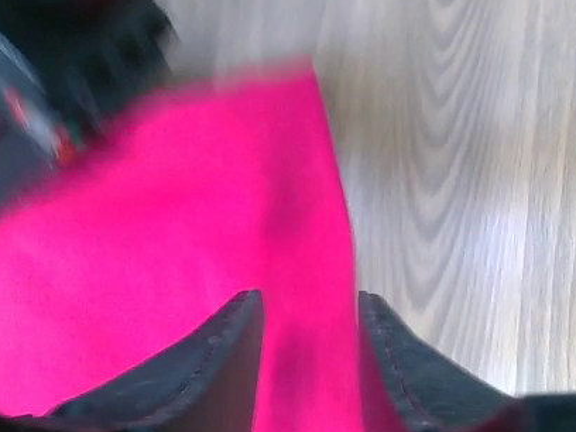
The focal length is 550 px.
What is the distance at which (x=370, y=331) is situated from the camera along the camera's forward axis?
0.11 meters

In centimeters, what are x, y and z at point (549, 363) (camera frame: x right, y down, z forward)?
(11.1, 6.3, 22.4)

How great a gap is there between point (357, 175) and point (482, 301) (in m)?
0.08

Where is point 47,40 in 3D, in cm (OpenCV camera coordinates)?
(-6.4, -4.7, 15.3)

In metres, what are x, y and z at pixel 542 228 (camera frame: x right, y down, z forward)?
(0.111, 0.005, 0.233)

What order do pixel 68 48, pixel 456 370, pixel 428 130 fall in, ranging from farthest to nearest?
pixel 428 130, pixel 68 48, pixel 456 370

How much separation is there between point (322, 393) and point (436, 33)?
16.6 cm

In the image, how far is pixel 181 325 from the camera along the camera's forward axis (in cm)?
22.6

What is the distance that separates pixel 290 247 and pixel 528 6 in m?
0.16

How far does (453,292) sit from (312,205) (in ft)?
0.23

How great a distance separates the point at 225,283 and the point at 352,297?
0.05 metres

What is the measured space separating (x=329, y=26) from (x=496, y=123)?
87 millimetres

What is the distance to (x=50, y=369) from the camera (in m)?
0.23

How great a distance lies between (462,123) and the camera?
0.24 m

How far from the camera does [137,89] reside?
0.18 meters

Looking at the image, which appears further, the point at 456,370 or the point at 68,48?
the point at 68,48

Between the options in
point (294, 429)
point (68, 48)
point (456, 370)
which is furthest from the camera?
point (294, 429)

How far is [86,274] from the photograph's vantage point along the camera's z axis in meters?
0.23

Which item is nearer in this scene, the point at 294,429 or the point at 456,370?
the point at 456,370

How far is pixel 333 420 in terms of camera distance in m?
0.21

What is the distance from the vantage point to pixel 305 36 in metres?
0.25

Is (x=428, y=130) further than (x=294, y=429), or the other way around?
(x=428, y=130)

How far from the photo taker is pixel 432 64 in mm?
247
